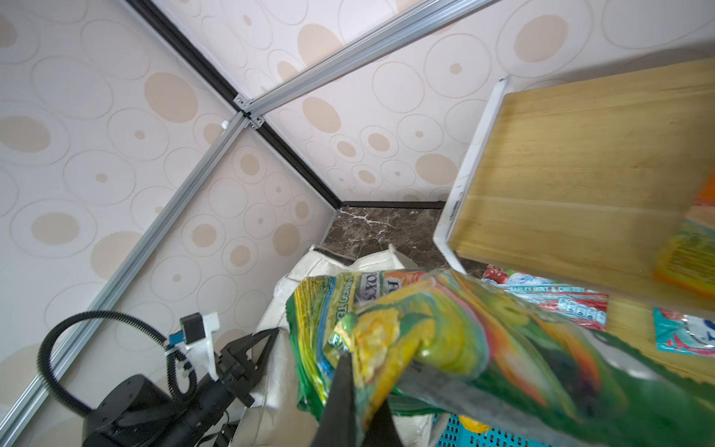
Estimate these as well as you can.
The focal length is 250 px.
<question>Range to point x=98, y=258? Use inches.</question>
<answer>about 20.0 inches</answer>
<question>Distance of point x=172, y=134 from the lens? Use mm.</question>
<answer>about 593 millimeters</answer>
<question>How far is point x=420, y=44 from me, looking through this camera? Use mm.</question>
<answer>about 400 millimeters</answer>
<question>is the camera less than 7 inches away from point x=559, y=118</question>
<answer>no</answer>
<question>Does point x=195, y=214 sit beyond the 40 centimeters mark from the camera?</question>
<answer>yes</answer>
